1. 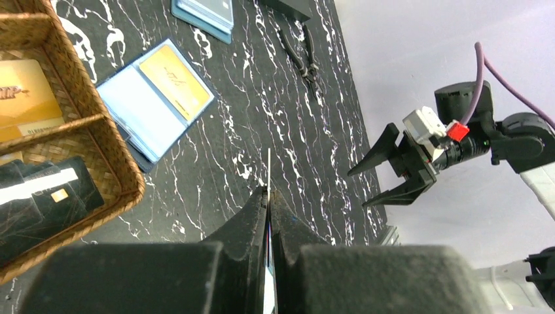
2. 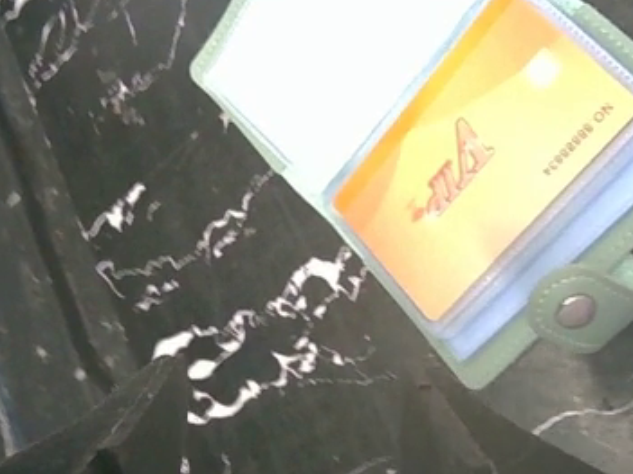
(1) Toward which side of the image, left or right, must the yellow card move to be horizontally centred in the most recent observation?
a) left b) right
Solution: a
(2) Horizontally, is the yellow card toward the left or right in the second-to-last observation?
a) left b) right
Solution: a
